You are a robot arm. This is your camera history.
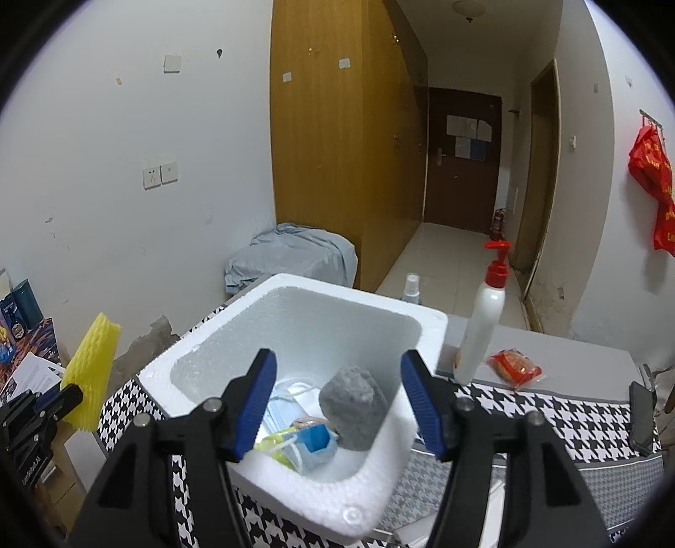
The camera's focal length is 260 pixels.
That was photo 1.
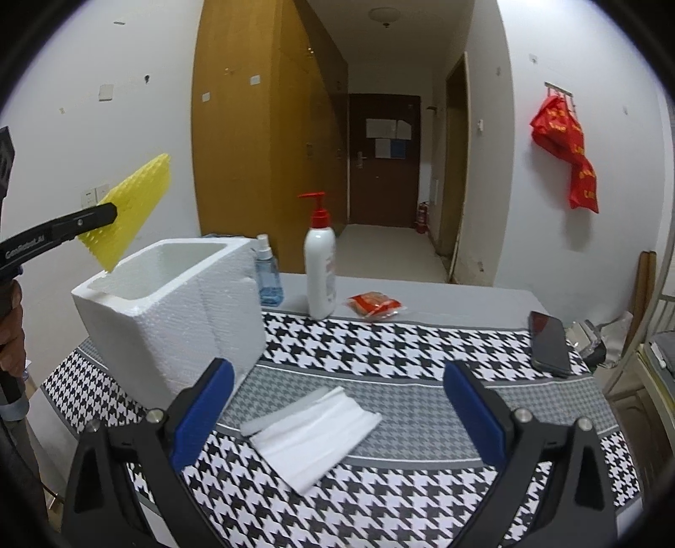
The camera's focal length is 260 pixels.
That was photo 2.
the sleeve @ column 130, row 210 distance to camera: 16cm
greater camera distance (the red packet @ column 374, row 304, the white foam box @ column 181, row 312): The red packet
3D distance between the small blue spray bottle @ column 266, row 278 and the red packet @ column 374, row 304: 19cm
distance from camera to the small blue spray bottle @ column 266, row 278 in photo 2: 45cm
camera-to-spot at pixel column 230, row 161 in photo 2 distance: 132cm
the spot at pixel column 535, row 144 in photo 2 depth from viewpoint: 85cm
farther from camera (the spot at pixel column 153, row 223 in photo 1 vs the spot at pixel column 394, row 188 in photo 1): The spot at pixel column 394, row 188 in photo 1
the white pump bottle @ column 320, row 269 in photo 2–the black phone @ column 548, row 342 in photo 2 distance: 40cm
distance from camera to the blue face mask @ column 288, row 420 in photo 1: 24cm
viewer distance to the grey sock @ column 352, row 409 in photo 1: 19cm
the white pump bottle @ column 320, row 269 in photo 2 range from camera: 38cm
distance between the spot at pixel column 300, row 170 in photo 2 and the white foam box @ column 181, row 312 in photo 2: 181cm
